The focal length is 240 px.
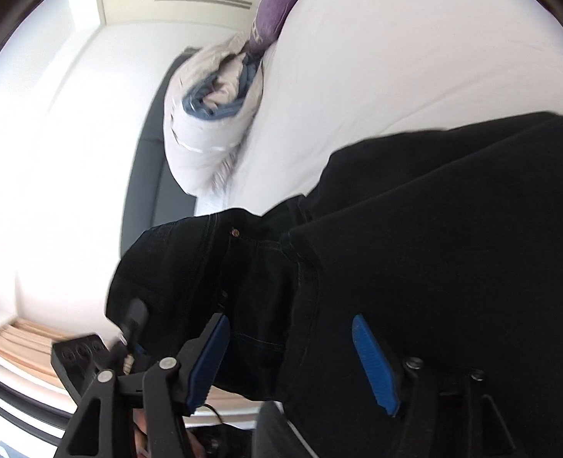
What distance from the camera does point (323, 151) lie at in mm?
266

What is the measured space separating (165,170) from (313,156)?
1432 millimetres

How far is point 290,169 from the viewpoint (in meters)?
0.35

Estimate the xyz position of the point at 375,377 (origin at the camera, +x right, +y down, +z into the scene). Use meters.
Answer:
(0.036, 0.055, 0.072)

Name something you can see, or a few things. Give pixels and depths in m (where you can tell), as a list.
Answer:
- dark headboard (147, 172): 1.386 m
- white bed (386, 72)

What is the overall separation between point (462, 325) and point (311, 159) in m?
0.26

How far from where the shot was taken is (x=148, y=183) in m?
1.39

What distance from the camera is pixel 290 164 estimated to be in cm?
35.7

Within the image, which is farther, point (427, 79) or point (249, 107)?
point (249, 107)

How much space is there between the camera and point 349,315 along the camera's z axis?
0.13 m

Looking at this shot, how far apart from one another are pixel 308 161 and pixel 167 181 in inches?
54.72

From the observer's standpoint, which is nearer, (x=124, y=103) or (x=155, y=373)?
(x=155, y=373)

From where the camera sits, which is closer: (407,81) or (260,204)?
(407,81)

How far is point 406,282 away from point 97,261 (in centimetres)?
182.3

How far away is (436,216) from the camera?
8.8 cm

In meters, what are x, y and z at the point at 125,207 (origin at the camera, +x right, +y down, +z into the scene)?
(-1.032, -0.166, 1.323)

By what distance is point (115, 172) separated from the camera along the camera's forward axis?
53.69 inches

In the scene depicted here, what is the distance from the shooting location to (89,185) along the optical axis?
4.241 ft
